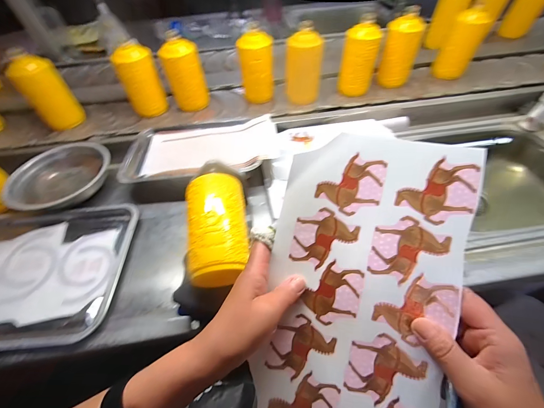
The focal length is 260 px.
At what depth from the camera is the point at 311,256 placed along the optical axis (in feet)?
0.888

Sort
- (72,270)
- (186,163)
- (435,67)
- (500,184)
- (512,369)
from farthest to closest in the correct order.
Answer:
(435,67), (500,184), (186,163), (72,270), (512,369)

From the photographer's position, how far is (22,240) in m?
0.532

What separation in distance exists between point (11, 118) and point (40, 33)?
0.462m

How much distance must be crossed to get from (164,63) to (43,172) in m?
0.394

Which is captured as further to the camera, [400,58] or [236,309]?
[400,58]

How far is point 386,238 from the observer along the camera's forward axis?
25.2 cm

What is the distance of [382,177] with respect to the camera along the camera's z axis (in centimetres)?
26.1

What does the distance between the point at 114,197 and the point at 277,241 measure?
0.489 m

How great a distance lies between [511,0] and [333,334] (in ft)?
4.331

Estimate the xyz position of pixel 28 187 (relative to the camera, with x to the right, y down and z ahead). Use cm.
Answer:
(-54.9, -3.7, 57.7)

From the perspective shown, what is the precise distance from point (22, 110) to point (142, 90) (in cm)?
46.6

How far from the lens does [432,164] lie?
0.248 meters

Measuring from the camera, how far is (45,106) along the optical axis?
689mm

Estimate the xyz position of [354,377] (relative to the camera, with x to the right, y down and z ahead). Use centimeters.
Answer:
(7.9, 16.6, 24.5)

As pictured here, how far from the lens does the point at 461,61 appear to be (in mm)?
771

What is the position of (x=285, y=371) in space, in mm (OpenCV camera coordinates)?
(14, 172, 262)

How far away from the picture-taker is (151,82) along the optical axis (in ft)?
2.313

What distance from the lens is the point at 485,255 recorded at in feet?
1.490

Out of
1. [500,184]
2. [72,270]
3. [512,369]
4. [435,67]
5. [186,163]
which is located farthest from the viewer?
[435,67]

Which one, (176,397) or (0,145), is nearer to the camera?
(176,397)

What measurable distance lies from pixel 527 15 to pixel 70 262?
1.621 meters

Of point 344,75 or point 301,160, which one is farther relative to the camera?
point 344,75
